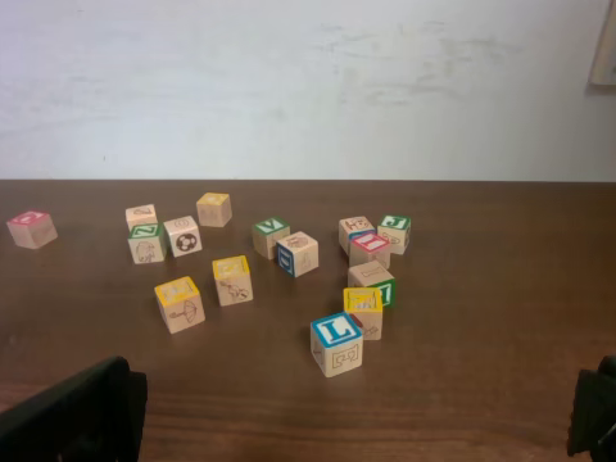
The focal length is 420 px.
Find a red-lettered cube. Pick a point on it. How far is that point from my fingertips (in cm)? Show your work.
Where the fingertips would meet: pixel (336, 382), depth ≈ 9.5 cm
Red-lettered cube: pixel (31, 229), depth ≈ 45.3 cm
Forward = object depth - fingertip depth = 45.3 - 9.5 = 35.8 cm
Right of the fingertips ≈ -33.6 cm
Down from the fingertips ≈ -3.5 cm
Distance = √(forward² + right² + down²) = √(35.8² + (-33.6)² + (-3.5)²) = 49.2 cm
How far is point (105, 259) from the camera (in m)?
0.44
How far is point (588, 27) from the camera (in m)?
0.54
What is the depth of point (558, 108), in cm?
58.3
